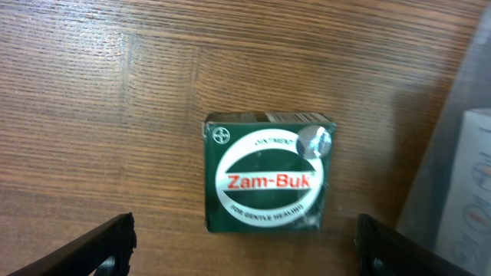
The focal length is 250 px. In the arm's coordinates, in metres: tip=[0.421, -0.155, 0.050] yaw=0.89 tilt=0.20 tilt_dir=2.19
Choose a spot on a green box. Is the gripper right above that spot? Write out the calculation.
Green box: at (268, 148)
Going straight down, the gripper lands at: (240, 188)
Gap right in the picture ≈ 0.014 m
Gap up in the picture ≈ 0.021 m
Picture right, in the arm's axes = (cos(yaw), sin(yaw)) = (cos(0.89), sin(0.89)) = (0.629, 0.777)
Picture up, in the arm's axes = (-sin(yaw), cos(yaw)) = (-0.777, 0.629)
Move = gap right * picture right + gap up * picture up = 0.014 * (0.629, 0.777) + 0.021 * (-0.777, 0.629) = (-0.008, 0.024) m
Target = tip + move = (0.421, -0.155) + (-0.008, 0.024) = (0.413, -0.131) m
Distance to move = sqrt((-0.008)^2 + 0.024^2) = 0.025 m
Lined up (within 0.02 m)? 0.025 >= 0.02, so no
